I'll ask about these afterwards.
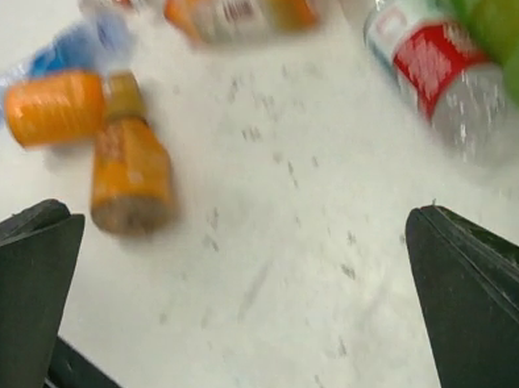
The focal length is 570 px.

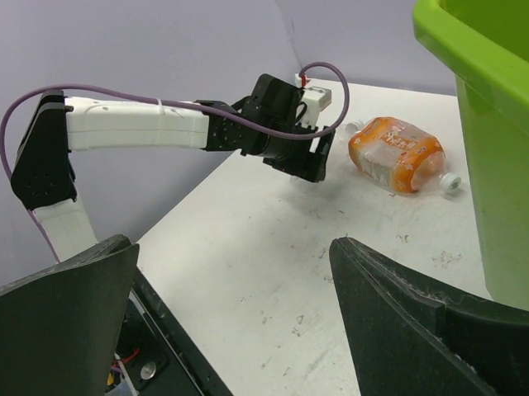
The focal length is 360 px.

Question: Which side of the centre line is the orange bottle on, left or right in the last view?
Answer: right

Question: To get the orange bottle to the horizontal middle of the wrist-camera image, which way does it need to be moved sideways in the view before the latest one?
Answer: right

